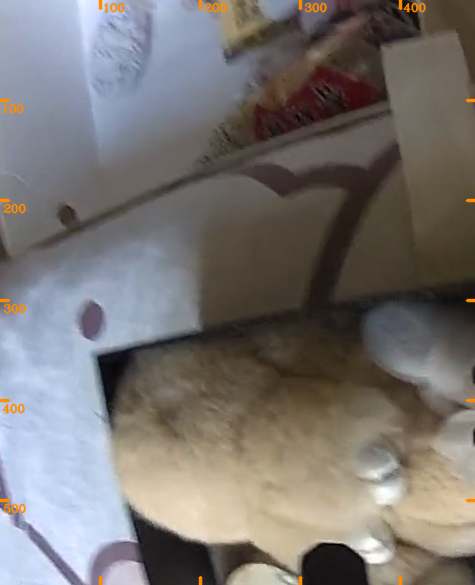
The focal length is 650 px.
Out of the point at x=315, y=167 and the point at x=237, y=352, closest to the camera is the point at x=237, y=352.
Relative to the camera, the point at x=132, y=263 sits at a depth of 329 millimetres.
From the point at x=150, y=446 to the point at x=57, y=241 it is 206 millimetres.
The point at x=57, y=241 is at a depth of 386 millimetres.
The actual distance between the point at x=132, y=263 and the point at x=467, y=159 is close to 172 millimetres.
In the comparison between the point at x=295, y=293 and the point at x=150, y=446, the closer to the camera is the point at x=150, y=446.
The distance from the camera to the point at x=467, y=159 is 235 millimetres.
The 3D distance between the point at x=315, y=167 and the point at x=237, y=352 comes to 106 millimetres.
